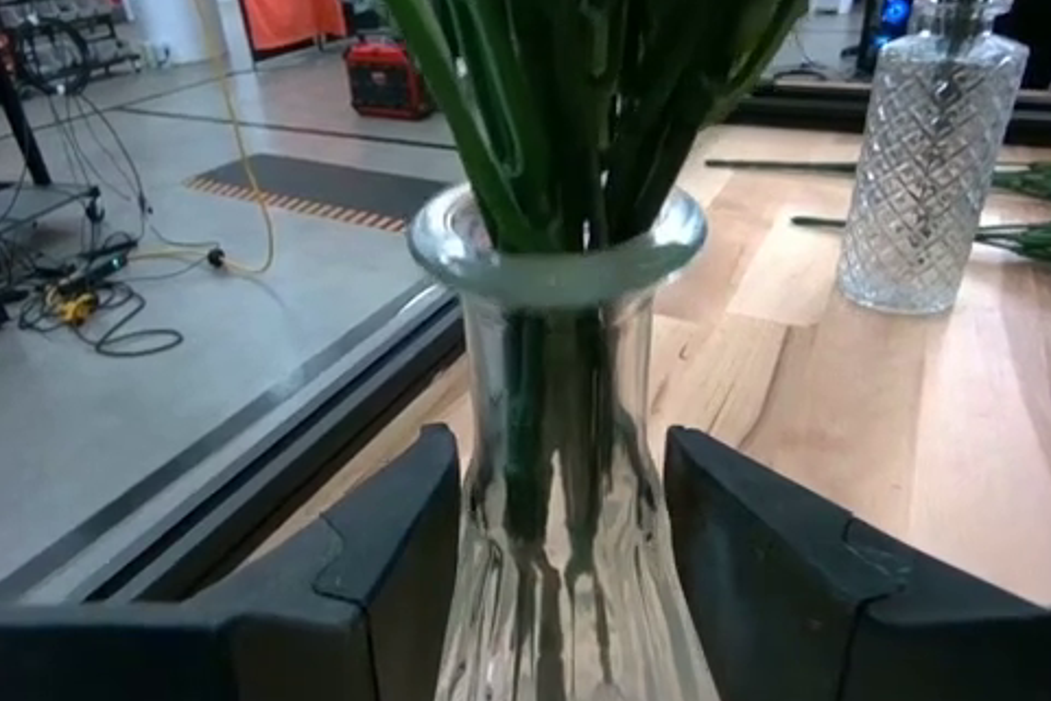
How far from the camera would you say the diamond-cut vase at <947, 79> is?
28.4 cm.
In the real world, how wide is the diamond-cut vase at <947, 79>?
5.5 cm.
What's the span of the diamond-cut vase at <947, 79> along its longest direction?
13.0 cm.
